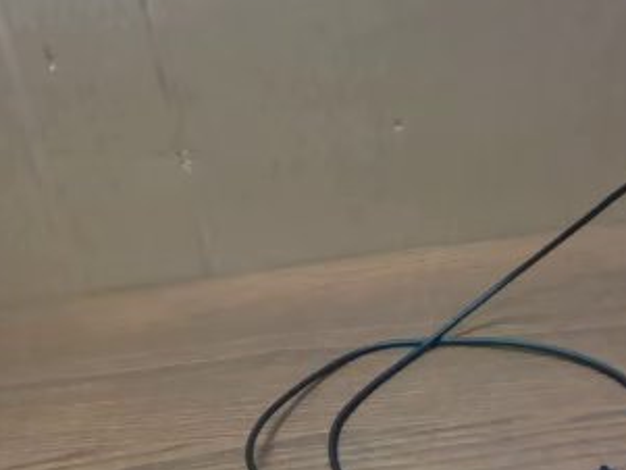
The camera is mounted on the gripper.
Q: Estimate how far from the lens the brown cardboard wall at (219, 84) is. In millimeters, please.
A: 592 millimeters
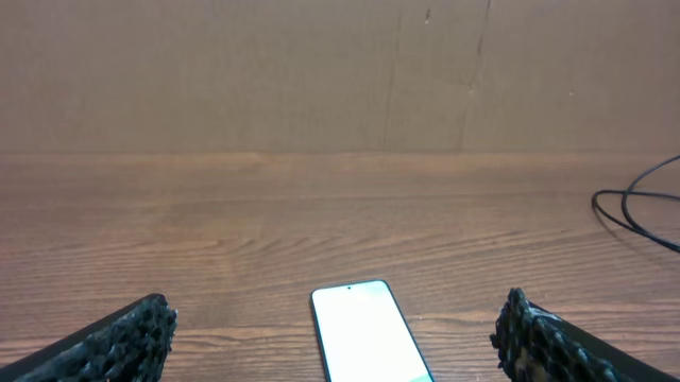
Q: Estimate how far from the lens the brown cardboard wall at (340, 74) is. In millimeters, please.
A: 569 millimeters
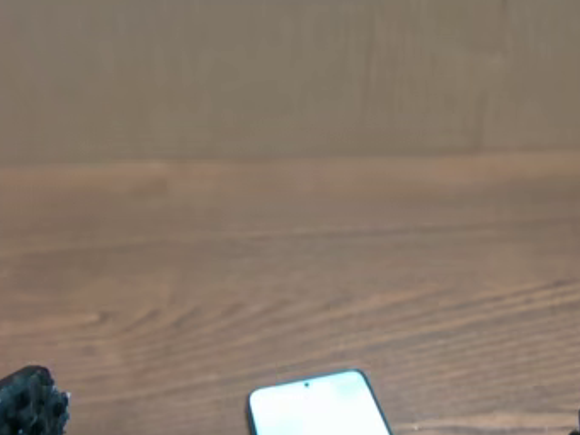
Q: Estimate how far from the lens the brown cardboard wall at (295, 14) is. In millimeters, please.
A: 565 millimeters
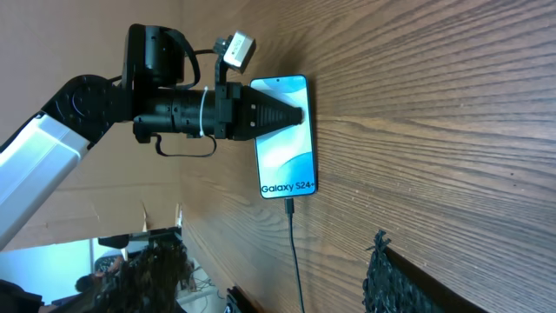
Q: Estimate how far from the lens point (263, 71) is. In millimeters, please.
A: 481 millimeters
